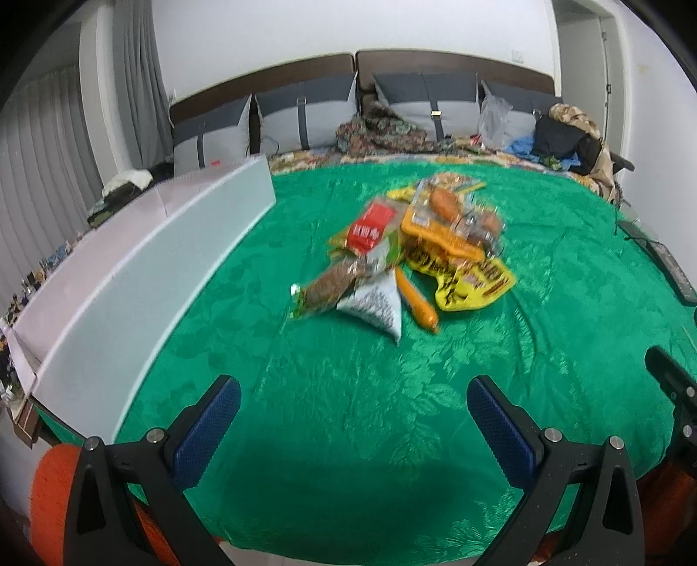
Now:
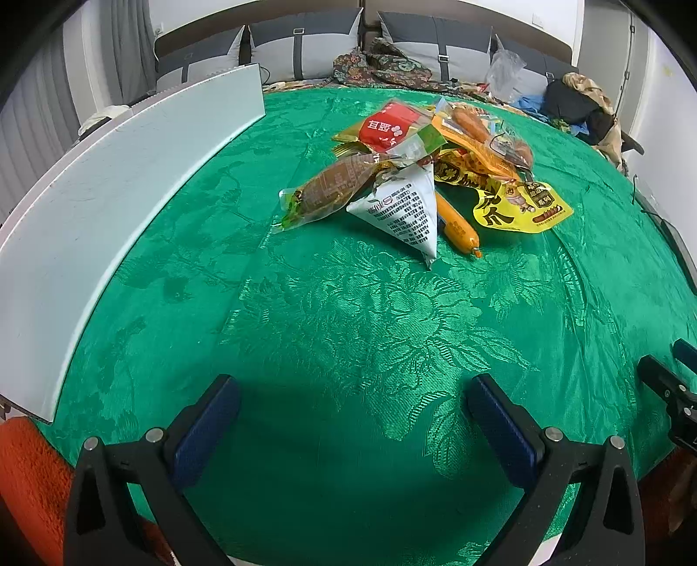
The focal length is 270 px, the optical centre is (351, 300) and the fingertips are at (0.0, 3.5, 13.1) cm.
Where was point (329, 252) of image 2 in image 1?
[327, 336]
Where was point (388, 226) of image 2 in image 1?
[366, 318]
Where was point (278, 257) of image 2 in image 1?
[291, 340]
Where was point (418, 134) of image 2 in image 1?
[388, 238]
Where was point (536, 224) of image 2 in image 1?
[484, 298]
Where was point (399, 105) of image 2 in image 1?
[379, 204]
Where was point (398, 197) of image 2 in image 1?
[369, 297]
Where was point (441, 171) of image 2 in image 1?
[418, 257]
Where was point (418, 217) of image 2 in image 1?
[384, 311]
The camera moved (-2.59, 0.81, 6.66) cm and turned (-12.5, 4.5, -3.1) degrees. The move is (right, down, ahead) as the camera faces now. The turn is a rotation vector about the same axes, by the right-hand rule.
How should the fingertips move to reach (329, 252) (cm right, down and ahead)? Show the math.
In image 1: (327, 336)
Lens distortion: small
Without the rotation = (327, 336) rotated by (12.5, -4.5, 3.1) degrees = (305, 275)
Shift in x = 305 - 329 = -24 px
Pixels from centre = 305 - 351 = -46 px
Depth = (focal length * move right - pixels from centre * move ahead) / shift = (270 * (-2.59) - (-46) * 6.66) / (-24) = (-699.3 - (-306.36)) / (-24) = -392.94 / (-24) = 16.4 cm
Right of the camera = (x - centre x) * depth / focal length = (329 - 351) * 16.4 / 270 = -1.3 cm
Down from the camera = (y - centre y) * depth / focal length = (252 - 300) * 16.4 / 270 = -2.9 cm
From the fingertips = (right, down, depth) - fingertips = (-1.3, -2.9, 16.4) - (0.0, 3.5, 13.1) = (-1.3, -6.4, 3.3) cm
Between the fingers? no
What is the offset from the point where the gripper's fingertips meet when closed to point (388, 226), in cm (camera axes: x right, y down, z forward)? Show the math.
In image 1: (366, 318)
Lens distortion: small
Without the rotation = (366, 318) rotated by (12.5, -4.5, 3.1) degrees = (345, 259)
Shift in x = 345 - 388 = -43 px
Pixels from centre = 345 - 351 = -6 px
Depth = (focal length * move right - pixels from centre * move ahead) / shift = (270 * (-2.59) - (-6) * 6.66) / (-43) = (-699.3 - (-39.96)) / (-43) = -659.34 / (-43) = 15.3 cm
Right of the camera ≈ 2.2 cm
Down from the camera ≈ -4.4 cm
From the fingertips = (right, down, depth) - fingertips = (2.2, -4.4, 15.3) - (0.0, 3.5, 13.1) = (2.2, -7.9, 2.2) cm
Between the fingers? no
